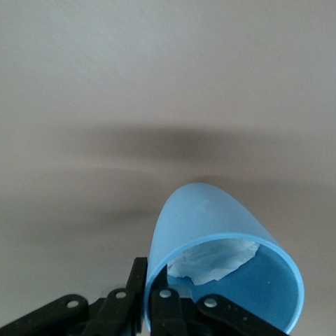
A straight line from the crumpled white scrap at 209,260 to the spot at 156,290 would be 74 mm long.
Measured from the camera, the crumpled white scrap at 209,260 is 187 mm away.
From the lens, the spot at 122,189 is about 275 mm away.
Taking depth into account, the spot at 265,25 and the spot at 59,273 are 326 mm apart.
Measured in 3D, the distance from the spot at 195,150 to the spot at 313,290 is 240 mm.
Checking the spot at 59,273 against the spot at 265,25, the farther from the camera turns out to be the spot at 59,273.
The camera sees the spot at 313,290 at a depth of 336 mm.
